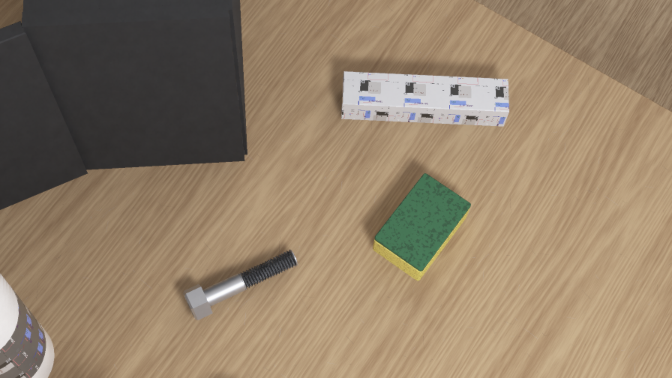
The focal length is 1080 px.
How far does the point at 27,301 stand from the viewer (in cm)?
114.2

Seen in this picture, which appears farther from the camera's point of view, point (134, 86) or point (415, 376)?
point (415, 376)

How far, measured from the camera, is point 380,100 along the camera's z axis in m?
1.208

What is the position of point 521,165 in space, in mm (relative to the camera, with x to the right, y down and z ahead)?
(211, -27, 1223)

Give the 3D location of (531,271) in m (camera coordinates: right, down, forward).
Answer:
(0.213, 0.090, 1.173)

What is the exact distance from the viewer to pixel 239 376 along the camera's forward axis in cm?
111.7

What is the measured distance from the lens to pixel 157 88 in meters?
1.045

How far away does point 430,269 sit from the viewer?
1170mm

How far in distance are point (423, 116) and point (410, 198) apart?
0.374ft

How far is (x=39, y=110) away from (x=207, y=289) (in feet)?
0.827

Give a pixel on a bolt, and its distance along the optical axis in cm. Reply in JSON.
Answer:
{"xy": [235, 284], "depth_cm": 113.1}

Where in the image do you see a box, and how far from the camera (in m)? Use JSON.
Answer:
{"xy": [424, 98], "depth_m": 1.210}

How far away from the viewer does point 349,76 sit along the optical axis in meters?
1.218

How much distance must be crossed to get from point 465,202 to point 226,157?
270mm

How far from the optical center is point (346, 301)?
3.782ft

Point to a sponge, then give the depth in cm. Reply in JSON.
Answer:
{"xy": [421, 226], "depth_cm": 114.9}

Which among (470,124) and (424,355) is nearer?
(424,355)

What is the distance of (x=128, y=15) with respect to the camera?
0.936 meters

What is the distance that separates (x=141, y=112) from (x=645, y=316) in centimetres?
57.5
